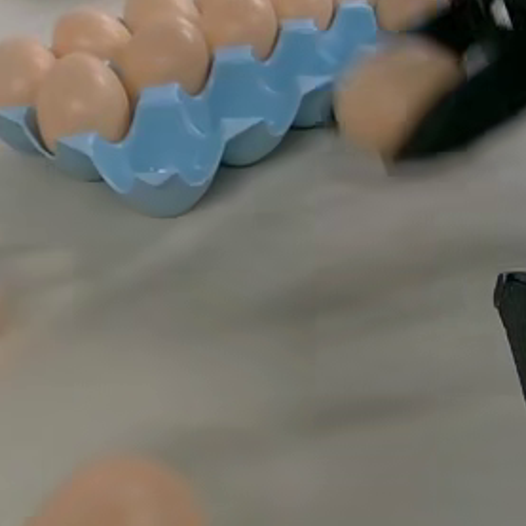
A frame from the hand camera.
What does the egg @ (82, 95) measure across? 0.037 meters
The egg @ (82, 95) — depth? 0.304 meters
